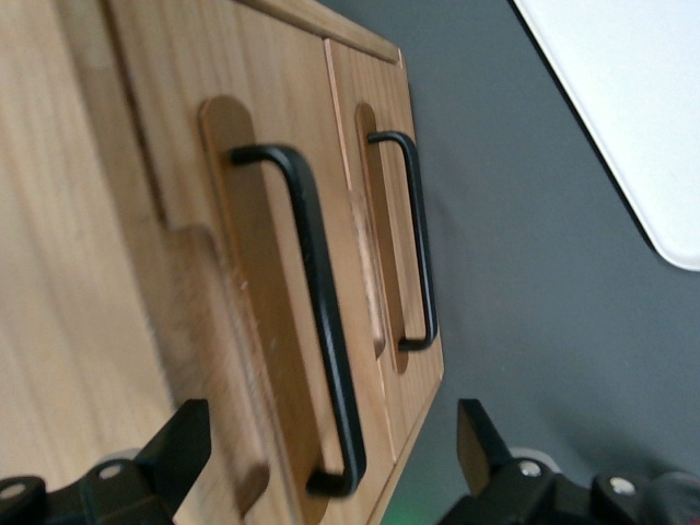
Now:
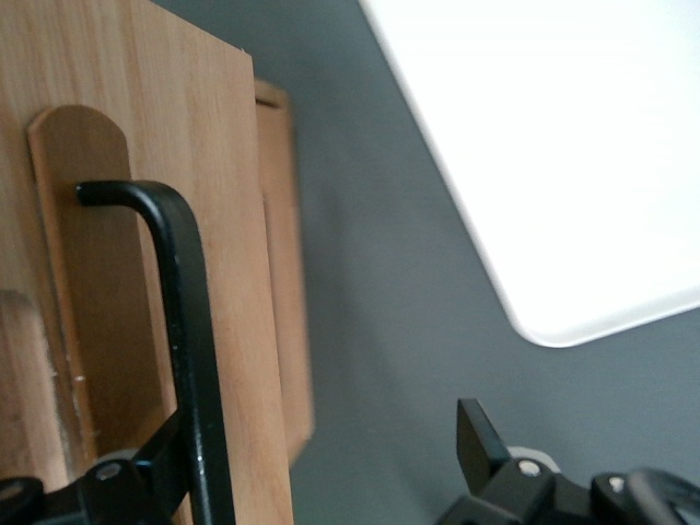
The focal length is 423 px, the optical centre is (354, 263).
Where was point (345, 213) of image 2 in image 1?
[469, 160]
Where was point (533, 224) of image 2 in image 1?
[675, 147]
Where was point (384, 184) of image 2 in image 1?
[509, 125]
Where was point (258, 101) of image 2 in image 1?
[384, 58]
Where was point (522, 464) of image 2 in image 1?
on the gripper
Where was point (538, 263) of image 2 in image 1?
[682, 186]
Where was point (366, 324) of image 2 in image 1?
[496, 265]
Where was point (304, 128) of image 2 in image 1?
[423, 81]
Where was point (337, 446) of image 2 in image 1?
[470, 384]
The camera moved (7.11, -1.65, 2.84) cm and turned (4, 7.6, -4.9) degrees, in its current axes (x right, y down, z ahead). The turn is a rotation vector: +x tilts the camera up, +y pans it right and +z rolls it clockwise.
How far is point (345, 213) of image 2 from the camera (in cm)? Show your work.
Match in image 1: (469, 160)
Lens distortion: small
With the camera's turn undone = (469, 160) rotated by (-4, -7.6, 4.9) degrees = (416, 201)
Disparity in x = 416 - 345 = 71 px
Pixels from centre = 416 - 354 = 62 px
Depth = (focal length * move right - pixels from centre * move ahead) / disparity = (423 * 7.11 - 62 * 2.84) / 71 = (3007.53 - 176.08) / 71 = 2831.45 / 71 = 39.9 cm
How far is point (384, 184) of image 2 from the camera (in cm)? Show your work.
Match in image 1: (509, 125)
Lens distortion: small
With the camera's turn undone = (509, 125) rotated by (-4, -7.6, 4.9) degrees = (455, 172)
Disparity in x = 455 - 384 = 71 px
Pixels from centre = 455 - 354 = 101 px
Depth = (focal length * move right - pixels from centre * move ahead) / disparity = (423 * 7.11 - 101 * 2.84) / 71 = (3007.53 - 286.84) / 71 = 2720.69 / 71 = 38.3 cm
